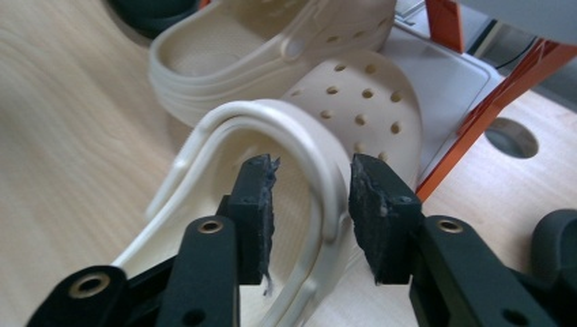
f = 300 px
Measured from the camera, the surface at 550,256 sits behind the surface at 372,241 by 0.104 meters.
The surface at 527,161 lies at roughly 0.260 meters from the camera.
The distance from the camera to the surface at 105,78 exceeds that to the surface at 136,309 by 0.217 meters.
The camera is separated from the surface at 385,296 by 0.189 meters.
